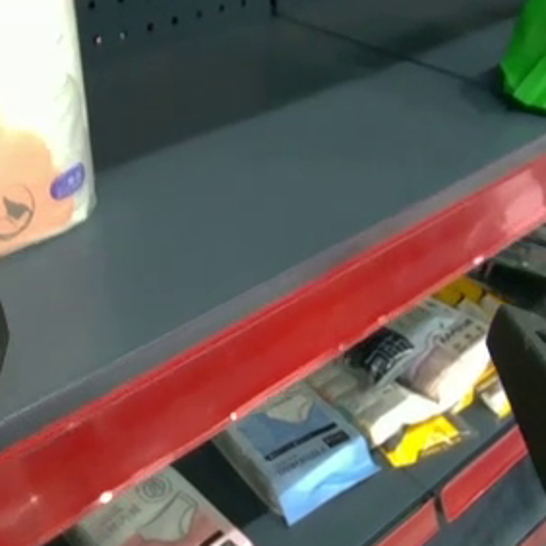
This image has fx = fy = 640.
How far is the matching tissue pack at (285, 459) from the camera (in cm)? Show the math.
Physical size ≈ 12.5 cm
Edge pixels: (249, 483), (346, 421)
Size in the image = √((346 - 249)² + (483 - 421)²) = 115 px
Depth = focal length × physical size / size in the image = 640 × 12.5 / 115 = 69.6 cm
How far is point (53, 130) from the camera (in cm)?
28.6
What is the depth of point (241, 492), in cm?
68.6
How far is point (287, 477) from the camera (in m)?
0.650
